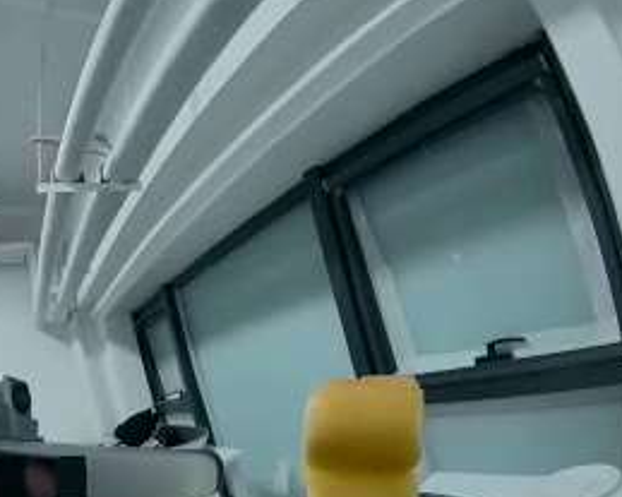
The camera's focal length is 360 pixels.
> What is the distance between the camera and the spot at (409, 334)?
1186mm
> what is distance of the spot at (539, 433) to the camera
842mm
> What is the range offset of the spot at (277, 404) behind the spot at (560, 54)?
1202mm
